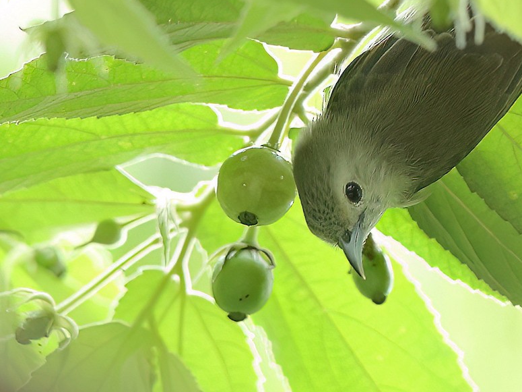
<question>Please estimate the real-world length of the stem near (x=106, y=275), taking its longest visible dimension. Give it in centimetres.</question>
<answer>close to 2.6 cm</answer>
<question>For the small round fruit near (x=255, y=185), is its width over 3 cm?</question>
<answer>no</answer>
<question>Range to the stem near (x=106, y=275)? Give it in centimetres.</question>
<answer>That's 26.9 cm.</answer>
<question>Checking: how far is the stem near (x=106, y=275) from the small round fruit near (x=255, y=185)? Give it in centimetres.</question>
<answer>The distance is about 4.6 cm.</answer>
